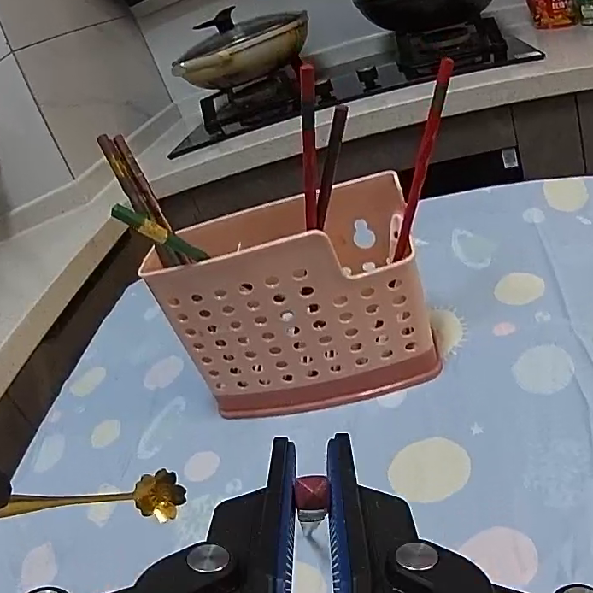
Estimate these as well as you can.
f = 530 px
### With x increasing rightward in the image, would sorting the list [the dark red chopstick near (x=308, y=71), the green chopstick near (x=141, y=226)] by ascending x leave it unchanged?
No.

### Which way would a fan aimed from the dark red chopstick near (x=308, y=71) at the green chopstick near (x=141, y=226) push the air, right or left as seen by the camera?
Left.

